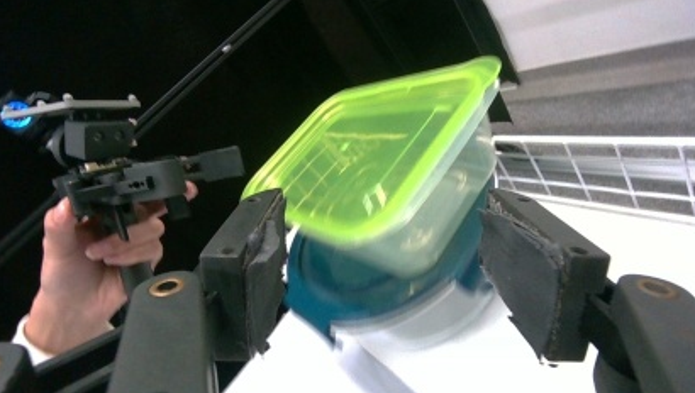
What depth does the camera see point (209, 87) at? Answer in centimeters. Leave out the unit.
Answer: 113.7
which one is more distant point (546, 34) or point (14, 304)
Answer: point (546, 34)
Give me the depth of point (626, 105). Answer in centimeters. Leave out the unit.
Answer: 144.8
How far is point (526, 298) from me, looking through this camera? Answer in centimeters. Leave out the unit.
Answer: 8.3
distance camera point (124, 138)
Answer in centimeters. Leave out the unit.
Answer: 32.4
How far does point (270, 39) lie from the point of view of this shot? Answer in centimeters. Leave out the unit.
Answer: 121.4
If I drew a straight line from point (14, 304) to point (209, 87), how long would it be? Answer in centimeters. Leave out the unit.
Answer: 80.6
